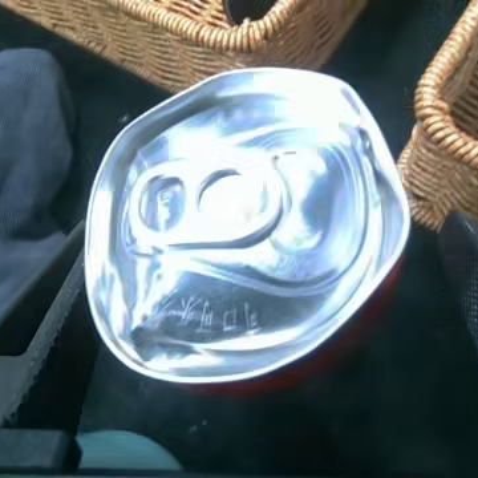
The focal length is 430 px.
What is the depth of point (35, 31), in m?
0.30
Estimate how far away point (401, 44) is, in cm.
24.3
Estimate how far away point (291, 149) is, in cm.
9.0
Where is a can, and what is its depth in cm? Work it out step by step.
Position in the image: (248, 218)
Opposite edges: (88, 294), (390, 156)
Span in pixels = sqrt((390 - 88)^2 + (294 - 156)^2) = 332 px
Actual span ≈ 6.7 cm
Distance from the camera = focal length * actual span / span in pixels = 430 * 6.7 / 332 = 8.7 cm
